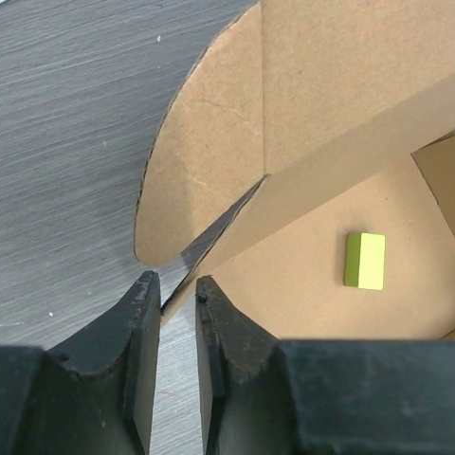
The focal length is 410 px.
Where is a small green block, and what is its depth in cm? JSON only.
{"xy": [365, 244], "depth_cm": 37.0}
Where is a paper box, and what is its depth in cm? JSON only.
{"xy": [335, 89], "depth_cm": 12.0}
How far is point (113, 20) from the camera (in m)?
0.375
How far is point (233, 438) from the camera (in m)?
0.062
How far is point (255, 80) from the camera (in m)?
0.111
